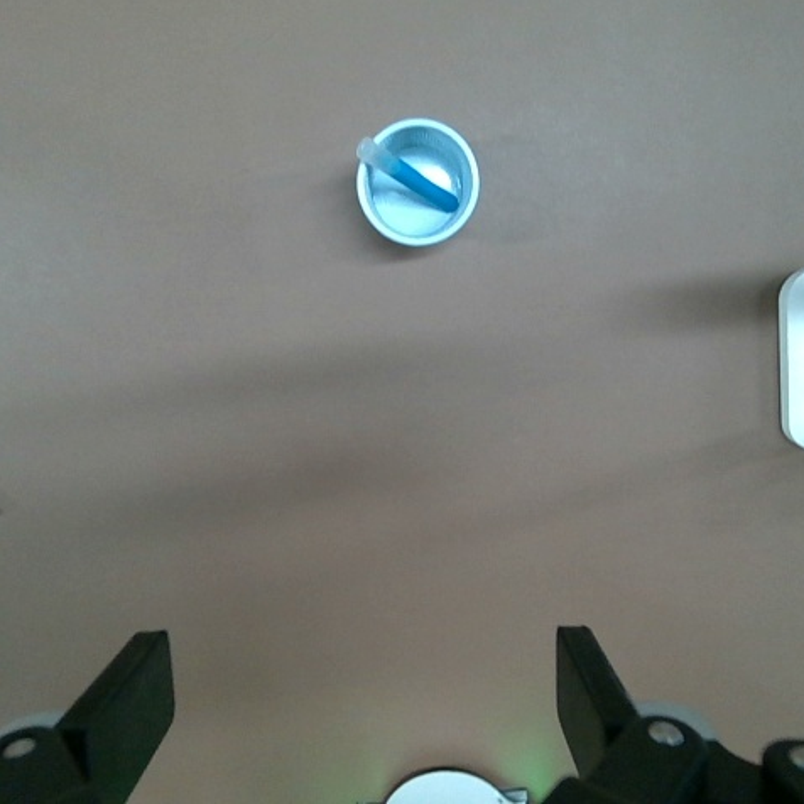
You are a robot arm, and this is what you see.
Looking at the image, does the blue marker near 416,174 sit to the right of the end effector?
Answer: Yes.
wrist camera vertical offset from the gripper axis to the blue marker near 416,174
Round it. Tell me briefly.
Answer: Go 20 centimetres up.
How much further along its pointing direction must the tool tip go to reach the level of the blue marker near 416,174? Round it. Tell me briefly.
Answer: Approx. 38 centimetres.
